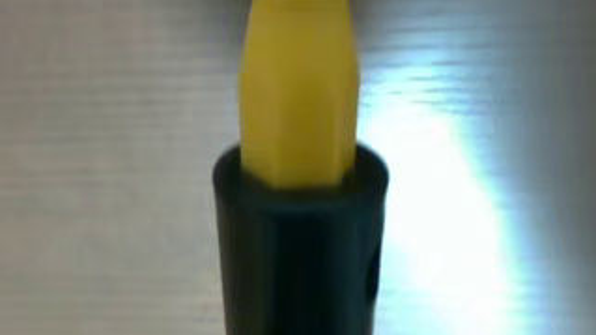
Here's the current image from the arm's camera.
| the surface at (64, 6) distance from viewpoint | 15 cm |
| the surface at (42, 276) distance from the surface at (318, 326) | 15 cm |
| nearer item, the surface at (318, 326) vs the surface at (553, 195) | the surface at (318, 326) |
| the surface at (494, 143) observed depth | 15 cm |
| range to the surface at (42, 276) | 19 cm |
